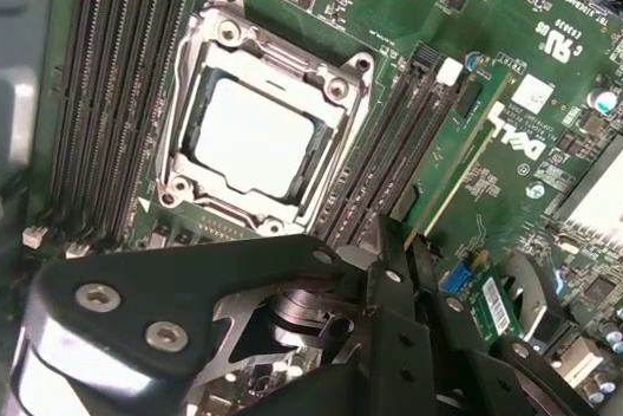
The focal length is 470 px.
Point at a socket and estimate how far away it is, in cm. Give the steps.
Location: (258, 137)
Endpoints: (232, 222), (284, 40)
Size in pixels = sqrt((284 - 232)^2 + (222 - 40)^2) = 189 px
Actual size ≈ 8.3 cm
Distance from the camera = focal length * actual size / size in pixels = 470 * 8.3 / 189 = 20.6 cm
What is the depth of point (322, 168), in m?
0.207
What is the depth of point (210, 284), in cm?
8.9
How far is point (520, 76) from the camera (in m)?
0.187
